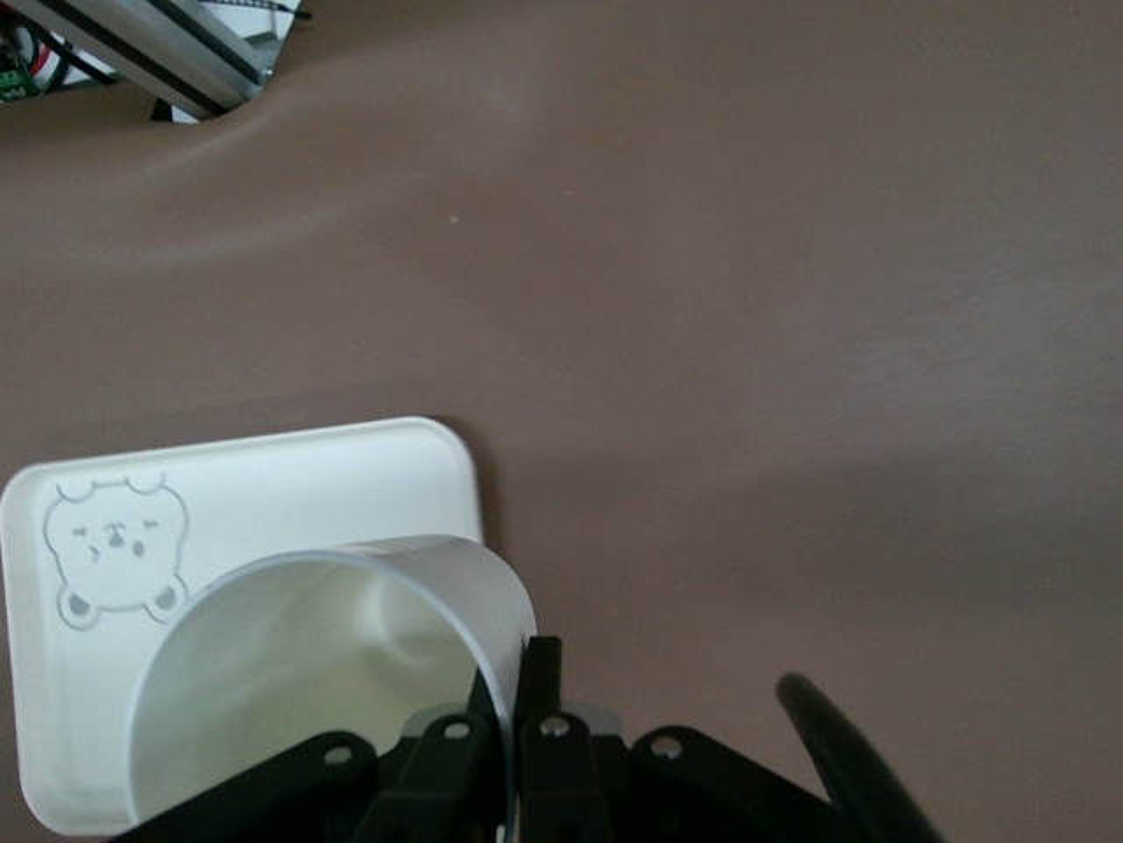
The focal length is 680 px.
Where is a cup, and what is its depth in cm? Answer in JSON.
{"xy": [302, 645], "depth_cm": 17.3}
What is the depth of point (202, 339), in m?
0.397
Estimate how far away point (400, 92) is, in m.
0.374
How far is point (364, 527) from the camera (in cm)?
37.3
